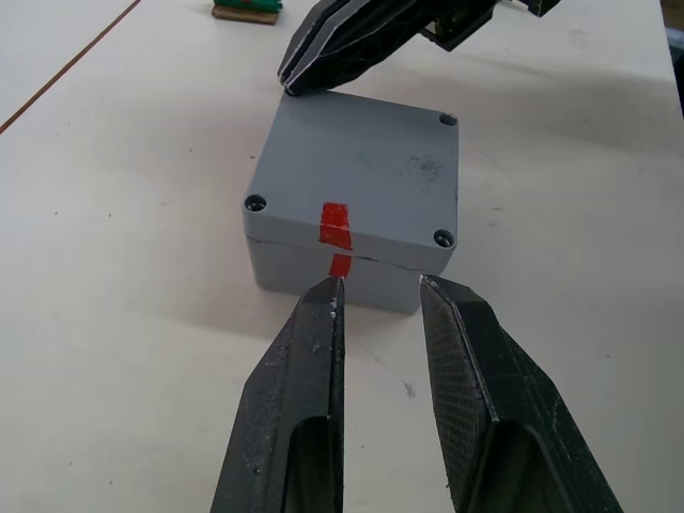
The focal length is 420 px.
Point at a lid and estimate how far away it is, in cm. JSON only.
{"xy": [359, 167], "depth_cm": 15.8}
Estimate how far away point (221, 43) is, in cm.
27.2
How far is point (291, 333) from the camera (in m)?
0.074
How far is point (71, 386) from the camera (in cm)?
15.6
